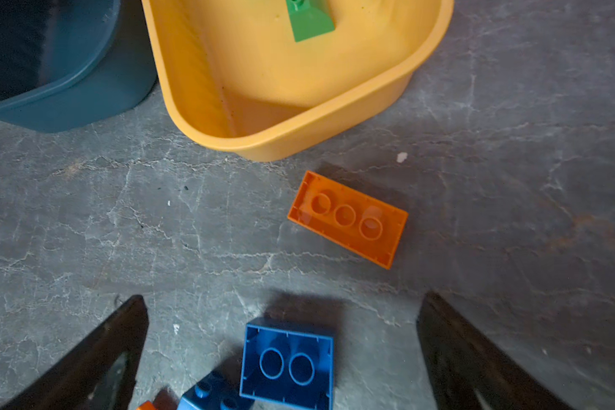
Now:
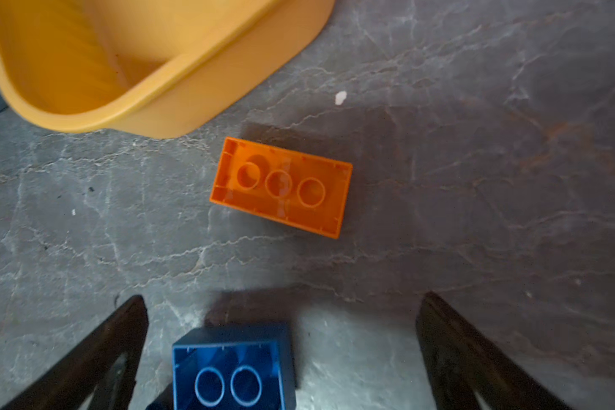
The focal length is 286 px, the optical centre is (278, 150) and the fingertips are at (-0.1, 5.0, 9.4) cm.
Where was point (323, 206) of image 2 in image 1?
[380, 241]
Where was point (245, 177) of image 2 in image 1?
[317, 205]
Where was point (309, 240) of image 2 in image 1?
[361, 266]
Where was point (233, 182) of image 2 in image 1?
[307, 207]
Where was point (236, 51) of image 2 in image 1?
[338, 114]
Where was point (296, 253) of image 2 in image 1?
[348, 275]
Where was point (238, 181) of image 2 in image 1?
[311, 207]
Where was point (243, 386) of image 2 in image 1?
[299, 369]
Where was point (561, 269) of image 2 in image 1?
[575, 337]
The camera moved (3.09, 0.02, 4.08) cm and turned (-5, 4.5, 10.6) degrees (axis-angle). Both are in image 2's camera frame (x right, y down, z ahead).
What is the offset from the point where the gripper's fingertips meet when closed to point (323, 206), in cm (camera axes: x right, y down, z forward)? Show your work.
In image 1: (380, 241)
Lens distortion: small
With the camera's turn undone = (380, 241) rotated by (5, -4.5, -10.6) degrees = (366, 195)
Shift in x = 366 - 323 = 43 px
Pixels from centre = 366 - 278 = 88 px
Depth = (focal length × move right - pixels from centre × move ahead) / shift = (286 × 3.09 - 88 × 4.08) / 43 = (883.74 - 359.04) / 43 = 524.7 / 43 = 12.2 cm
Right of the camera ≈ 1.9 cm
Down from the camera ≈ 2.2 cm
From the fingertips = (right, down, depth) - fingertips = (1.9, 2.2, 12.2) - (-0.1, 5.0, 9.4) = (2.0, -2.8, 2.8) cm
Is that point where the fingertips would close? no
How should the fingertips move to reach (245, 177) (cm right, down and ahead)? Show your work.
In image 1: (317, 205)
Lens distortion: small
With the camera's turn undone = (317, 205) rotated by (5, -4.5, -10.6) degrees = (301, 173)
Shift in x = 301 - 245 = 56 px
Pixels from centre = 301 - 278 = 23 px
Depth = (focal length × move right - pixels from centre × move ahead) / shift = (286 × 3.09 - 23 × 4.08) / 56 = (883.74 - 93.84) / 56 = 789.9 / 56 = 14.1 cm
Right of the camera = (x - centre x) × depth / focal length = (245 - 278) × 14.1 / 286 = -1.6 cm
Down from the camera = (y - centre y) × depth / focal length = (177 - 150) × 14.1 / 286 = 1.3 cm
From the fingertips = (right, down, depth) - fingertips = (-1.6, 1.3, 14.1) - (-0.1, 5.0, 9.4) = (-1.5, -3.7, 4.7) cm
Is that point where the fingertips would close? no
